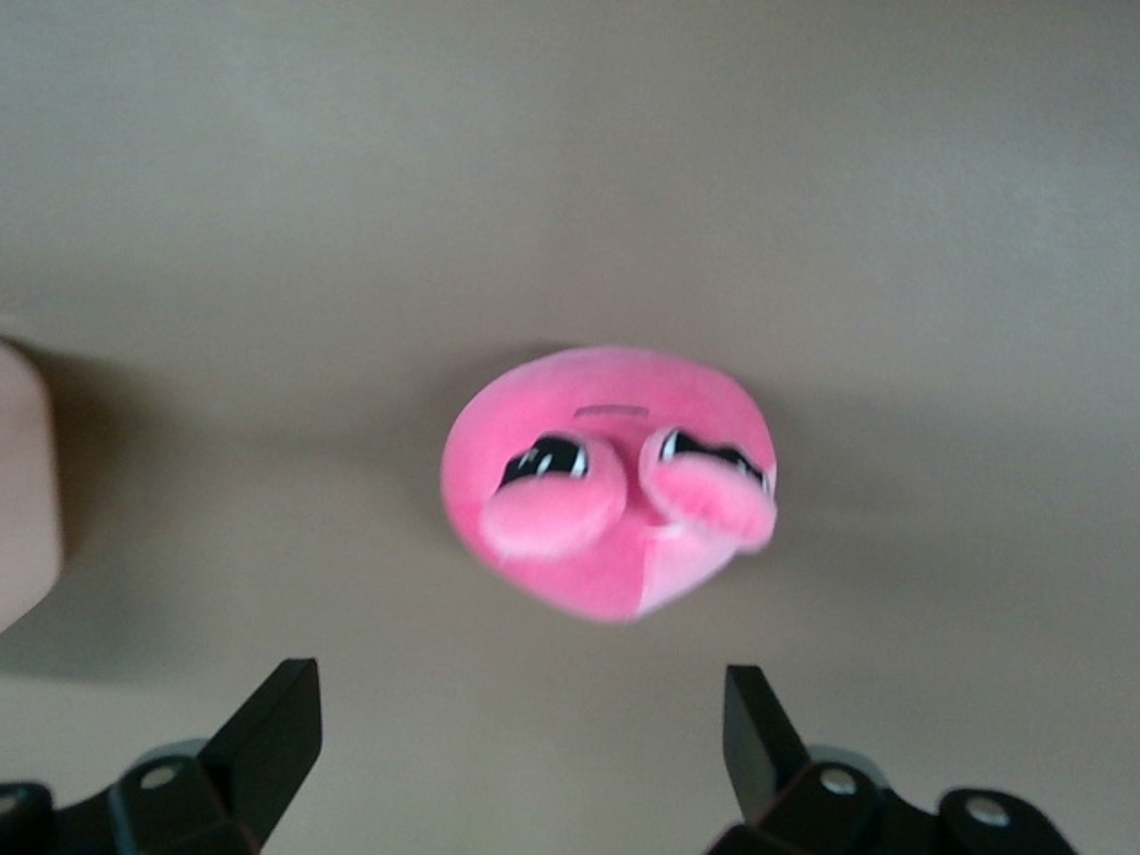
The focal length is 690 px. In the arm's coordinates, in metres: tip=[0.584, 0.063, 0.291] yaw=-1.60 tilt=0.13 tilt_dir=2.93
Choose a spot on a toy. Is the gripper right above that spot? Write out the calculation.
Toy: pixel (608, 480)
Going straight down, the gripper lands at: (548, 527)
Gap right in the image ≈ 0.023 m
Gap up in the image ≈ 0.014 m
Image right, in the arm's axes = (cos(yaw), sin(yaw)) = (cos(-1.60), sin(-1.60)) = (-0.029, -1.000)
Image up, in the arm's axes = (-sin(yaw), cos(yaw)) = (1.000, -0.029)
Move = gap right · image right + gap up · image up = 0.023 · (-0.029, -1.000) + 0.014 · (1.000, -0.029) = (0.013, -0.023) m
New position = tip + move = (0.584, 0.063) + (0.013, -0.023) = (0.597, 0.040) m
Length of the move = √(0.013² + (-0.023)²) = 0.026 m
Lined up (within 0.02 m)? 0.026 ≥ 0.02, so no
